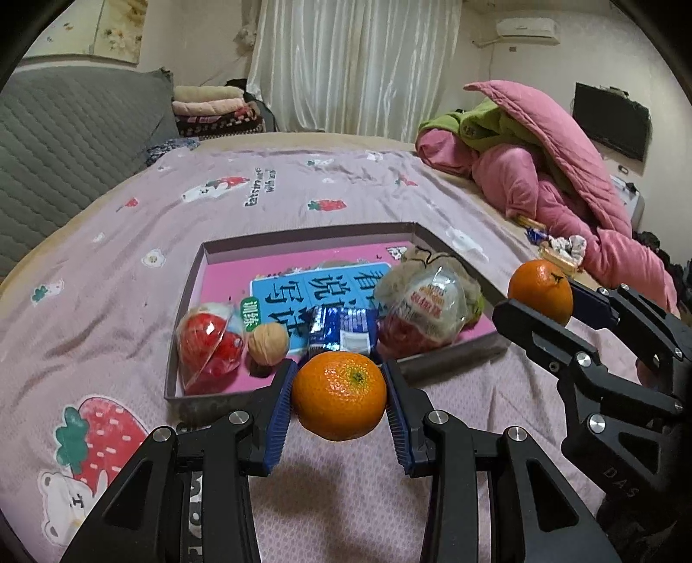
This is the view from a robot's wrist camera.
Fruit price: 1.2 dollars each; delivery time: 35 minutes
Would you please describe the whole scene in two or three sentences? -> A black gripper holds an orange fruit above a bed, in front of a shallow box with a pink interior containing several small items. The bed has a pale sheet with strawberry designs, and a pink quilt is bunched up on its right side. Behind it are light curtains, an air conditioner and a dark screen on the wall.
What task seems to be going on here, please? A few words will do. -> Moving an orange fruit with a gripper
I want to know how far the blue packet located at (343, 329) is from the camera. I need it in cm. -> Relative to the camera, the blue packet located at (343, 329) sits at a depth of 19.8 centimetres.
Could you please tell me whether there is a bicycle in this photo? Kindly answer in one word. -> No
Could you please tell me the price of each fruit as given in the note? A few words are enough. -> 1.2 dollars each
